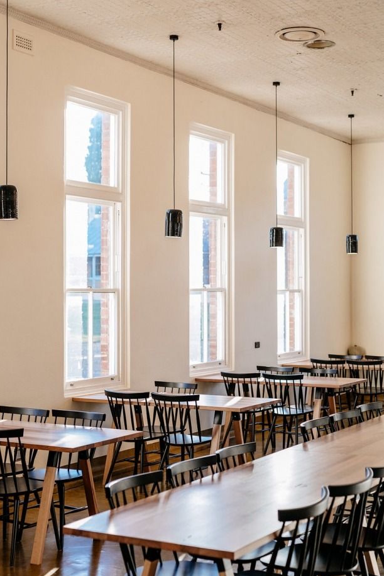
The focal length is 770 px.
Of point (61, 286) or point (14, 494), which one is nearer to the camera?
point (14, 494)

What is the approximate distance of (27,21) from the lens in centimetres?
602

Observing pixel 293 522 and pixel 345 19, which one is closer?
pixel 293 522

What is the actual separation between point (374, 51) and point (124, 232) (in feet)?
9.19

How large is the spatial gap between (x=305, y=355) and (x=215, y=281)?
2.24 metres

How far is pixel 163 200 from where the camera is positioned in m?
7.48

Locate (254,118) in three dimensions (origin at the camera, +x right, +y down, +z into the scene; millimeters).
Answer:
(723, -1972, 8950)

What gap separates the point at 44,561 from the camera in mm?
4463

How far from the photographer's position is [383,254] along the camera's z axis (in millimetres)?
11068

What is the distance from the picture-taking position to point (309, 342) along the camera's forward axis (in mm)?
10154

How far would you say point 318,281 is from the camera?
34.2 ft

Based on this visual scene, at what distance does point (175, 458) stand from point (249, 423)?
1.41 meters

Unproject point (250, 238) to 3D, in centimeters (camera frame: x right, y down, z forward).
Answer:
(67, -57, 891)

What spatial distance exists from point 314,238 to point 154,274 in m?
3.60

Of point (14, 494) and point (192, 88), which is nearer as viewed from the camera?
point (14, 494)

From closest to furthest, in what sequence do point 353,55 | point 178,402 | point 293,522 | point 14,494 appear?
point 293,522, point 14,494, point 178,402, point 353,55

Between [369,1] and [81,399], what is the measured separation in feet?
12.6

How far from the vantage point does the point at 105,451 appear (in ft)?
22.1

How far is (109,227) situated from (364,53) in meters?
2.83

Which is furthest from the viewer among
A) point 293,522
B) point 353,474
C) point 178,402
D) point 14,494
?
point 178,402

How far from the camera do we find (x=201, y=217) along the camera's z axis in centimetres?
824

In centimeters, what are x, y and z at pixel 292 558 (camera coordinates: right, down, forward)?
(42, 114, 327)

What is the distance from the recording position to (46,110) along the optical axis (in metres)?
6.18
